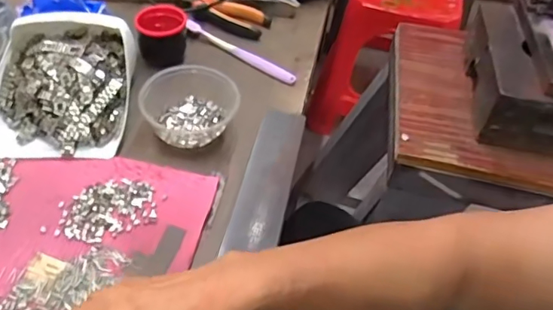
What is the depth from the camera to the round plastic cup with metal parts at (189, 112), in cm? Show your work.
Edges: (137, 103), (240, 103)
Actual size across the line of sight ~ 11.5 cm
Apparent size = 240 - 137 = 103 px
Focal length ~ 490 px
Depth = focal length * actual size / apparent size = 490 * 11.5 / 103 = 54.7 cm
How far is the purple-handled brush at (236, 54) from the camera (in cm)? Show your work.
Edges: (186, 24), (295, 83)
Actual size across the line of sight ~ 16.9 cm
Apparent size = sqrt((295 - 186)**2 + (83 - 24)**2) = 124 px
Depth = focal length * actual size / apparent size = 490 * 16.9 / 124 = 66.8 cm
